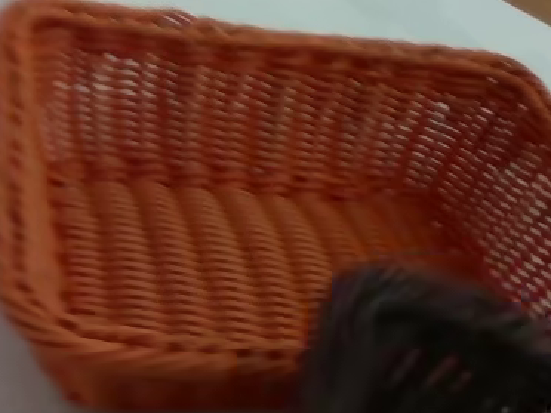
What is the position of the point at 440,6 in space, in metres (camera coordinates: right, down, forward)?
(0.161, -0.197, 0.895)

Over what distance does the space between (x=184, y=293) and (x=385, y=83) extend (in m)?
0.194

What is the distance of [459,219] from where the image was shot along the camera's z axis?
2.054ft

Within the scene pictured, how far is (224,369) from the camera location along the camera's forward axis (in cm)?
38.5

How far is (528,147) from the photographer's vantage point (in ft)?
1.922

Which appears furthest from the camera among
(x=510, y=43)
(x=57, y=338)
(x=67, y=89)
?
(x=510, y=43)

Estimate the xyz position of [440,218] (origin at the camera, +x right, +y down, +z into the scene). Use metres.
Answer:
(0.114, 0.008, 0.633)

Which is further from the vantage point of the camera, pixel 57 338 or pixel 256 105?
pixel 256 105

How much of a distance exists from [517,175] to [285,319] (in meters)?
0.190

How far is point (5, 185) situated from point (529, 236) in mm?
338

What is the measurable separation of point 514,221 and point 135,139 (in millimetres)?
248

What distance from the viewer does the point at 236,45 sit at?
537 mm

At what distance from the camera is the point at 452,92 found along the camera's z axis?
596 mm

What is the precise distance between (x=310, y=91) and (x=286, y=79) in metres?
0.019

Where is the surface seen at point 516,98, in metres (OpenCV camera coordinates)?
(0.154, -0.070, 0.591)

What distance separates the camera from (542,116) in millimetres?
577

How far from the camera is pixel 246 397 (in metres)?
0.439

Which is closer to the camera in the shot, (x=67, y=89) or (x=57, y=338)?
(x=57, y=338)

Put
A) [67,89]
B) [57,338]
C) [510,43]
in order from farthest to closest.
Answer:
1. [510,43]
2. [67,89]
3. [57,338]

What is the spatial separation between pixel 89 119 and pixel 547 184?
0.932ft

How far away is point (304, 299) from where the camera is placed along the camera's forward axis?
527 mm

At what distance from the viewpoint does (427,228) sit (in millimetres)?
623

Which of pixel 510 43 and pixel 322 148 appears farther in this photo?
pixel 510 43
